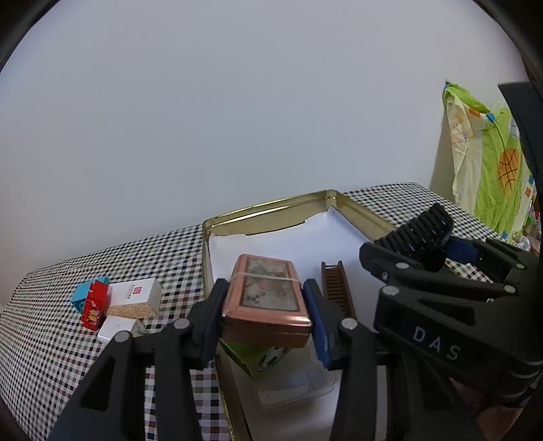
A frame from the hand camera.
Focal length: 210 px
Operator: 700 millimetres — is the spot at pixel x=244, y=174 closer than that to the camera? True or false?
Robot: true
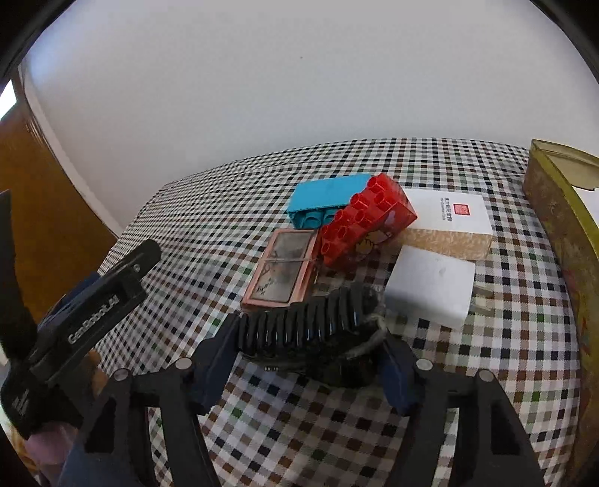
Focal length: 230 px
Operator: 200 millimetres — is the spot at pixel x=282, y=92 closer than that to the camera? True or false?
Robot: false
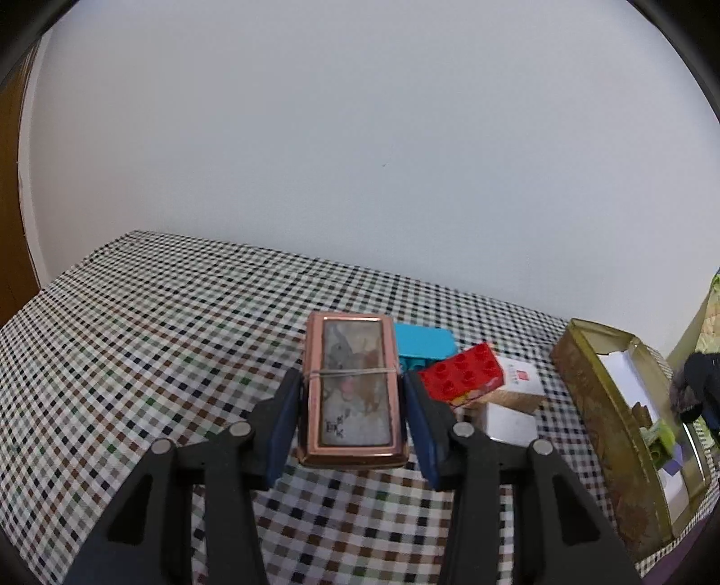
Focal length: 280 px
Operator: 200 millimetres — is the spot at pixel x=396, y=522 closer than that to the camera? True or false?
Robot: true
